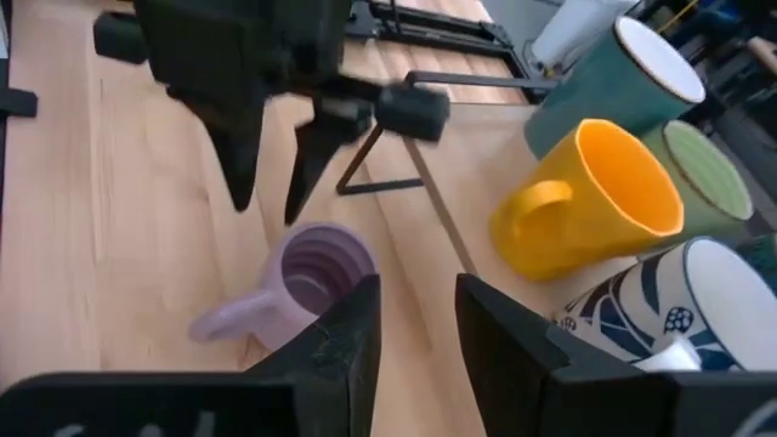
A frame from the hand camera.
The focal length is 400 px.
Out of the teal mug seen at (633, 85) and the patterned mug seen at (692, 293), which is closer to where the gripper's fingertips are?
patterned mug
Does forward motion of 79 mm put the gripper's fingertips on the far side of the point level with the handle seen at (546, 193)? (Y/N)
N
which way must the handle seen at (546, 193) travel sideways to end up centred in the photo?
left
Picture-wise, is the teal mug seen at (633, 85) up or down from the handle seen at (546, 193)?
up
